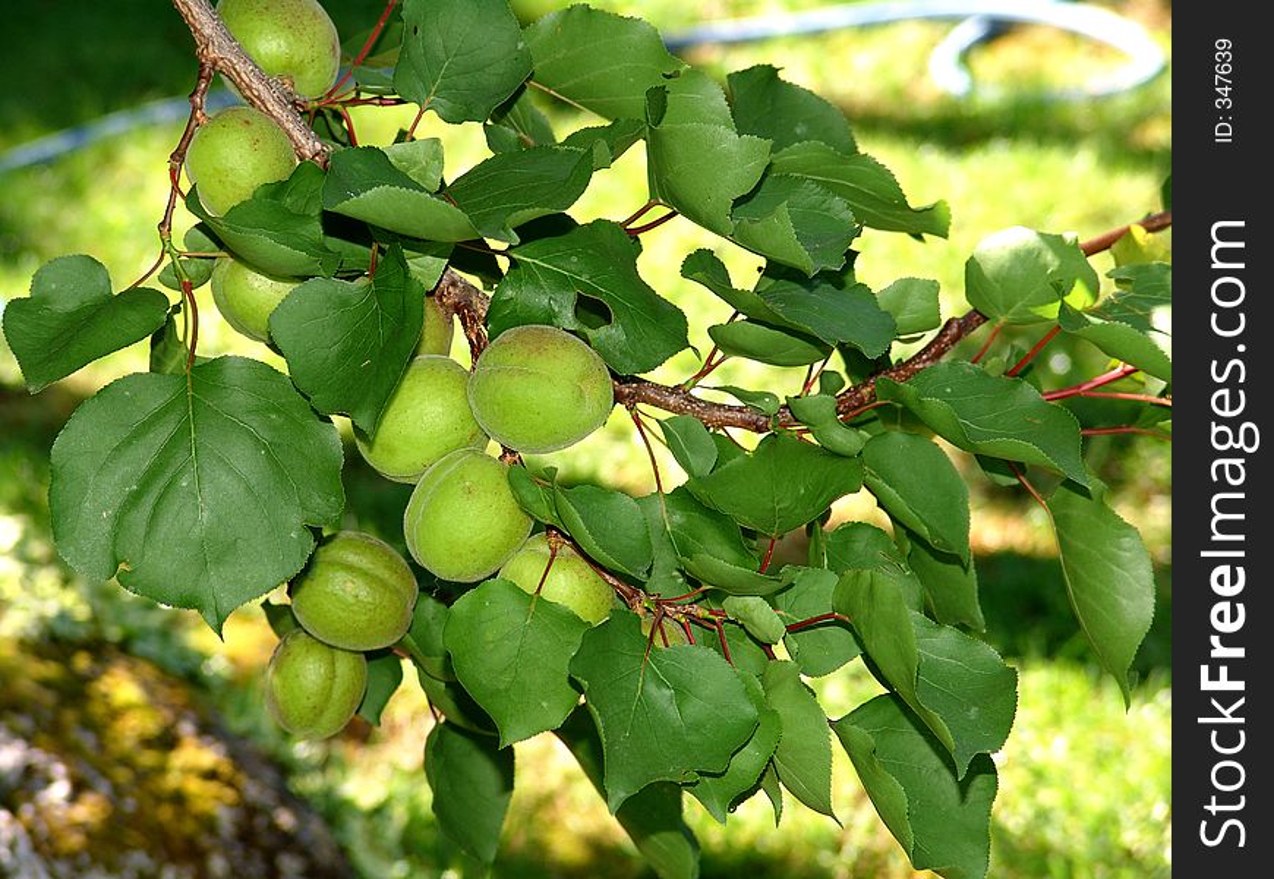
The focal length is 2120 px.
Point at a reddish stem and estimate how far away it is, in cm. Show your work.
Location: (1091, 383)
Endpoints: (1046, 399), (1135, 366)
Size in pixels = √((1135 − 1046)² + (399 − 366)²) = 95 px
True size ≈ 2.8 cm
Distance from the camera = focal length × true size ÷ size in pixels = 2120 × 2.8 ÷ 95 = 62.5 cm
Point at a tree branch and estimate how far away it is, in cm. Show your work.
Location: (746, 416)
Endpoints: (476, 352), (1167, 223)
Size in pixels = √((1167 − 476)² + (352 − 223)²) = 703 px
True size ≈ 19.4 cm
Distance from the camera = focal length × true size ÷ size in pixels = 2120 × 19.4 ÷ 703 = 58.5 cm
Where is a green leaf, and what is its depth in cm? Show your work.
Location: (196, 484)
Endpoints: (50, 504), (340, 466)
Size in pixels = √((340 − 50)² + (504 − 466)²) = 292 px
True size ≈ 7.3 cm
Distance from the camera = focal length × true size ÷ size in pixels = 2120 × 7.3 ÷ 292 = 53.0 cm
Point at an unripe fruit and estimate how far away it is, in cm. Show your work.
Location: (539, 388)
Endpoints: (469, 386), (614, 394)
Size in pixels = √((614 − 469)² + (394 − 386)²) = 145 px
True size ≈ 3.7 cm
Distance from the camera = focal length × true size ÷ size in pixels = 2120 × 3.7 ÷ 145 = 54.1 cm
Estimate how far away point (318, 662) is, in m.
0.59
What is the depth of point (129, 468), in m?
0.53
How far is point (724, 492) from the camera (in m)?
0.55
